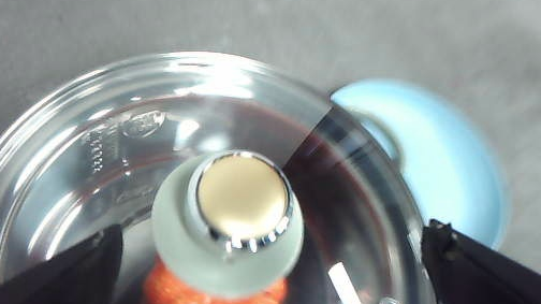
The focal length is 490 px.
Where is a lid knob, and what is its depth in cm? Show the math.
Pixel: (235, 214)
Endpoints: (158, 252), (295, 197)
Size in pixels = √((295 - 158)² + (252 - 197)²) = 148 px
Actual size ≈ 6.5 cm
Distance = focal length · actual size / size in pixels = 490 · 6.5 / 148 = 21.5 cm
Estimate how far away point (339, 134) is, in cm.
31.1
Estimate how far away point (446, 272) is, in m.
0.12
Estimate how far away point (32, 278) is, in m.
0.10
